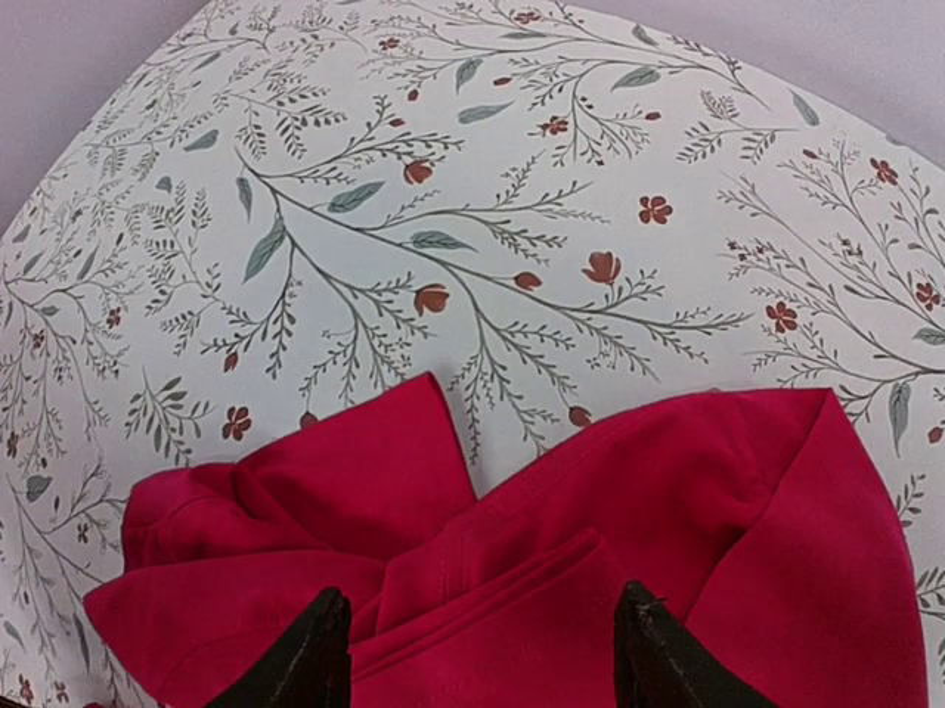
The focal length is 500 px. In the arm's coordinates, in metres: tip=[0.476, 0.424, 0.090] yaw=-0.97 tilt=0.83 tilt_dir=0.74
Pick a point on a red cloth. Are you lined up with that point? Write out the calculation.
Red cloth: at (740, 502)
Spot straight below the gripper: (502, 592)
Error right in the image ≈ 0.078 m
Error up in the image ≈ 0.020 m
Image right, in the arm's axes = (cos(yaw), sin(yaw)) = (cos(-0.97), sin(-0.97)) = (0.565, -0.825)
Image up, in the arm's axes = (-sin(yaw), cos(yaw)) = (0.825, 0.565)
Move = error right · image right + error up · image up = 0.078 · (0.565, -0.825) + 0.020 · (0.825, 0.565) = (0.061, -0.053) m
Goal = tip + move = (0.476, 0.424) + (0.061, -0.053) = (0.537, 0.371) m
Distance to move = √(0.061² + (-0.053)²) = 0.081 m
Lined up (within 0.02 m)? 0.081 ≥ 0.02, so no
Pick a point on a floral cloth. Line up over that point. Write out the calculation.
Floral cloth: at (563, 210)
Spot straight below the gripper: (502, 592)
Error right in the image ≈ 0.029 m
Error up in the image ≈ 0.154 m
Image right, in the arm's axes = (cos(yaw), sin(yaw)) = (cos(-0.97), sin(-0.97)) = (0.565, -0.825)
Image up, in the arm's axes = (-sin(yaw), cos(yaw)) = (0.825, 0.565)
Move = error right · image right + error up · image up = 0.029 · (0.565, -0.825) + 0.154 · (0.825, 0.565) = (0.143, 0.063) m
Goal = tip + move = (0.476, 0.424) + (0.143, 0.063) = (0.619, 0.487) m
Distance to move = √(0.143² + 0.063²) = 0.156 m
Lined up to begin with (within 0.02 m)? 0.156 ≥ 0.02, so no
